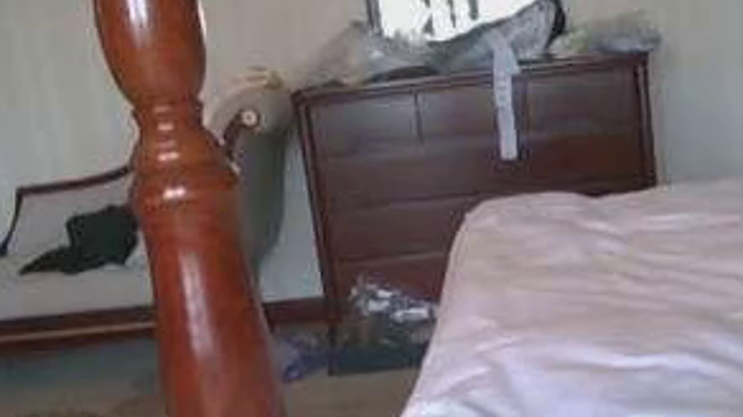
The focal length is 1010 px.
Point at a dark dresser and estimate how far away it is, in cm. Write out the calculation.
Location: (400, 156)
Opposite edges: (312, 203), (653, 162)
Span in pixels = sqrt((653 - 312)^2 + (203 - 162)^2) = 343 px
Actual span: about 115.3 cm
Depth = focal length * actual span / span in pixels = 1010 * 115.3 / 343 = 339.5 cm
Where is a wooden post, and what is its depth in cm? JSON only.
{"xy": [225, 410], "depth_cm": 82.0}
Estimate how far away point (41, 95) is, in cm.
384.9
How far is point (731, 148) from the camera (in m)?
3.822
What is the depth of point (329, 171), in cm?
337.2
